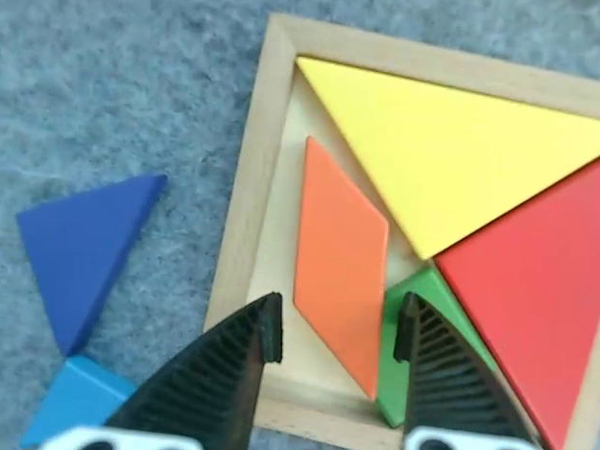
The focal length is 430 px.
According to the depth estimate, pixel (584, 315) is 12.2 cm from the camera.
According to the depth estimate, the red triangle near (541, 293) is 12.2 cm from the camera.
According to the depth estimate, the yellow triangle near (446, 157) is 12.3 cm from the camera.
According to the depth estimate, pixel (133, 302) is 14.3 cm from the camera.
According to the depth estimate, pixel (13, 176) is 14.3 cm from the camera.
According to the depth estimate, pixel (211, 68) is 13.5 cm from the camera.
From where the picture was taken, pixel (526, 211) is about 12.2 cm away.
